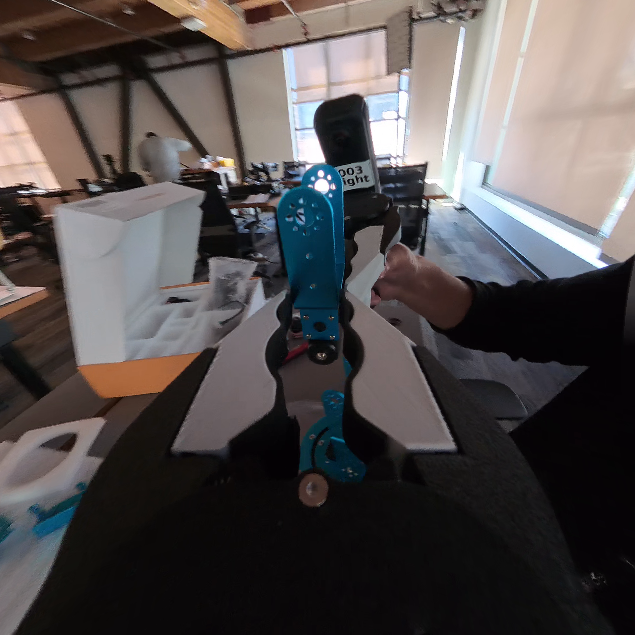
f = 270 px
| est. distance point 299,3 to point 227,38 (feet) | 4.1 |
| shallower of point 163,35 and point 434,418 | point 434,418 |
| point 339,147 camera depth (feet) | 0.8 |
